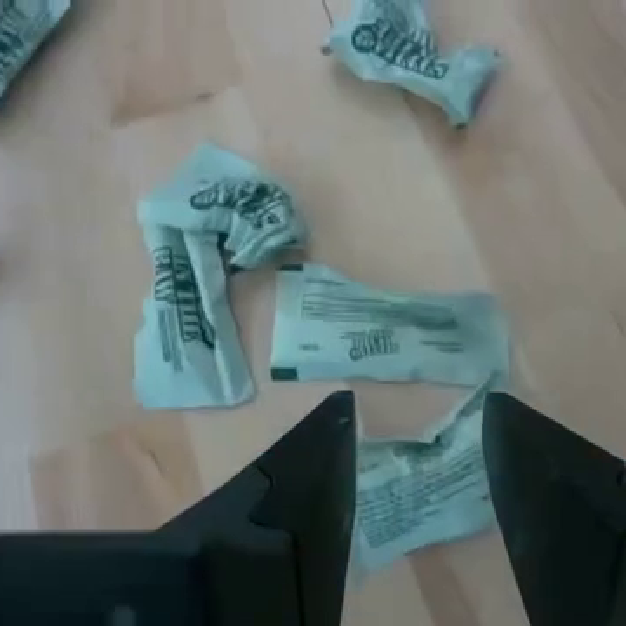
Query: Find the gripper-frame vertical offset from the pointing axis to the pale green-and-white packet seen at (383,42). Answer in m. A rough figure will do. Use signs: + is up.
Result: 0.08
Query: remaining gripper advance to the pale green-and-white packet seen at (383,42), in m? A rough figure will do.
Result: 0.09
